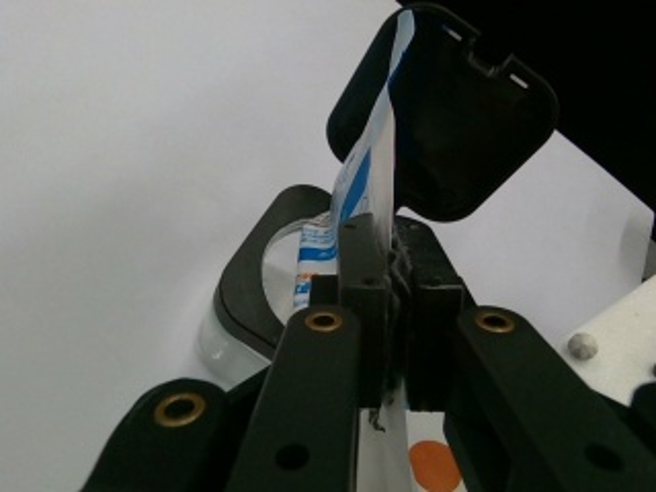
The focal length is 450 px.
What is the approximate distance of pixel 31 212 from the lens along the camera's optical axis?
230 millimetres

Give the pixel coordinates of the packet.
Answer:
[363,173]

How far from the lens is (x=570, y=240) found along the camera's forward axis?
37.7 centimetres

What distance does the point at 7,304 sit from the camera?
0.206 meters

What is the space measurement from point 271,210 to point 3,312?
0.135 m

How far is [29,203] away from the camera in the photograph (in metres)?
0.231

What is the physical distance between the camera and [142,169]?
0.864 ft

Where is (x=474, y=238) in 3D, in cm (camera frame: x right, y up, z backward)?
(11.1, 0.5, -33.6)

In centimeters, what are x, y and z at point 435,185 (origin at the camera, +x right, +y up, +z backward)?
(4.5, 2.5, -18.4)

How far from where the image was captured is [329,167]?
0.317 m

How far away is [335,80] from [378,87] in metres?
0.209

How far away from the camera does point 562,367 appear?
62mm

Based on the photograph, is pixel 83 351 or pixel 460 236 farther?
pixel 460 236

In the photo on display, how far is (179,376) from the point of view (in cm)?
21.8

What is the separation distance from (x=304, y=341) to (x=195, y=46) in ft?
1.033

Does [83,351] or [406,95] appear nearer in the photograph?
[406,95]

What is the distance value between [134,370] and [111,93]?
175 millimetres

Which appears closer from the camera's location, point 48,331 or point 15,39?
point 48,331
